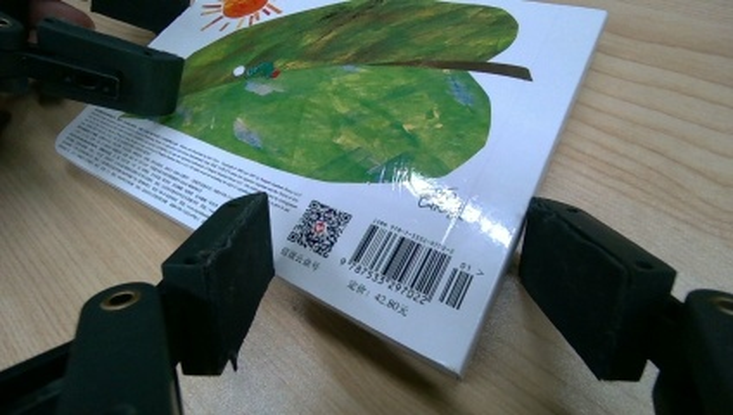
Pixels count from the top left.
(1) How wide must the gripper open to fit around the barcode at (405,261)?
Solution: 0.010 metres
